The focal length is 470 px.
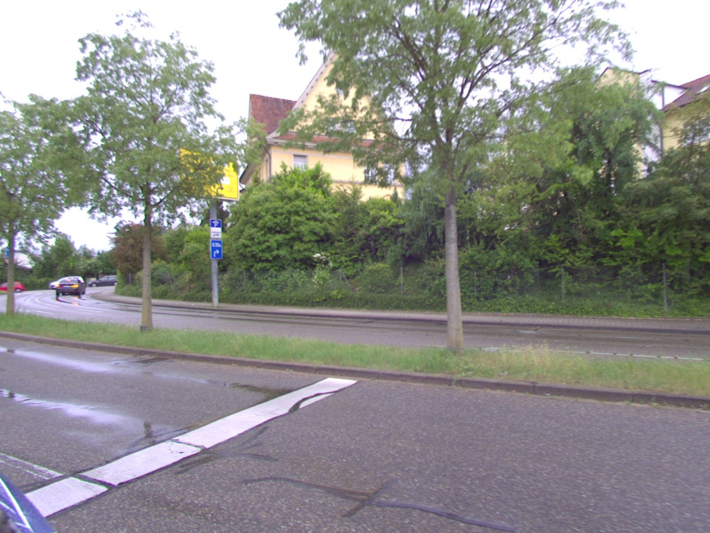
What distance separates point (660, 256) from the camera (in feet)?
46.7

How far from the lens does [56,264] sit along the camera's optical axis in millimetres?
70271

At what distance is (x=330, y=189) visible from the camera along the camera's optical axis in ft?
89.9

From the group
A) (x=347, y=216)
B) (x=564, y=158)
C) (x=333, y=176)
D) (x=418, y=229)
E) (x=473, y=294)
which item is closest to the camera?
(x=564, y=158)

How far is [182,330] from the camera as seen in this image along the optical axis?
1523cm

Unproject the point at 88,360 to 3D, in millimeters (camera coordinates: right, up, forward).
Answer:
(-5173, -1784, 9384)

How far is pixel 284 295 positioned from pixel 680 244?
1655 cm

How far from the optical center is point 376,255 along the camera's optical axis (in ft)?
72.0

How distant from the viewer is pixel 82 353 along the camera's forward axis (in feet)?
32.5

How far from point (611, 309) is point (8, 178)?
18717 mm

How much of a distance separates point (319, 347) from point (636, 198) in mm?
11420

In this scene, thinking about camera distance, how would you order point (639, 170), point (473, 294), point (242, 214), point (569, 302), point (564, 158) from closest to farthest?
point (564, 158)
point (639, 170)
point (569, 302)
point (473, 294)
point (242, 214)

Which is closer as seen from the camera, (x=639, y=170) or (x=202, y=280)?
(x=639, y=170)

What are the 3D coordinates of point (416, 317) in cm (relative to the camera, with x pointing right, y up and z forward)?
(240, -191, 1788)

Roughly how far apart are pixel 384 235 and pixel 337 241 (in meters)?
2.36

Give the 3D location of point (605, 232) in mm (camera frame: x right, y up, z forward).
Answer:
(8046, 1046, 14547)

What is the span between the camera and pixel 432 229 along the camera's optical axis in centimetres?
1824

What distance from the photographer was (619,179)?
50.3ft

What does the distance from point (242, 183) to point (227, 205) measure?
60 cm

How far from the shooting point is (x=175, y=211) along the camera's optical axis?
34.2 feet

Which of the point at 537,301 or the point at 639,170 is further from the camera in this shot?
the point at 537,301

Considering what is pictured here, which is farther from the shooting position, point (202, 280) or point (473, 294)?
point (202, 280)

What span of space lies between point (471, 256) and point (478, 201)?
3437 millimetres
